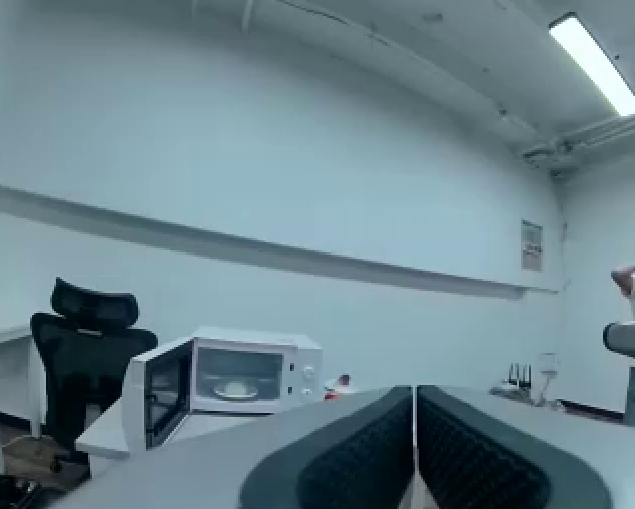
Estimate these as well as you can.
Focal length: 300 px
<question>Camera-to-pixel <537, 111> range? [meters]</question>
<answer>2.37 metres.</answer>
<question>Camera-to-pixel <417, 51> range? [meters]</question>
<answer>1.97 metres.</answer>
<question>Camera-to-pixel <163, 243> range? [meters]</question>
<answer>1.96 metres.</answer>
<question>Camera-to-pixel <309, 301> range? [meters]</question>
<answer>2.20 metres.</answer>
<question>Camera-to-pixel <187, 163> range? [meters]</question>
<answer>1.90 metres.</answer>
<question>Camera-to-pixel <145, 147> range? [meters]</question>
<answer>1.83 metres.</answer>
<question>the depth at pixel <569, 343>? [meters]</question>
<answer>2.69 metres.</answer>
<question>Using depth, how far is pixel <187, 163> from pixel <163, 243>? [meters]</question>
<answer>0.52 metres.</answer>
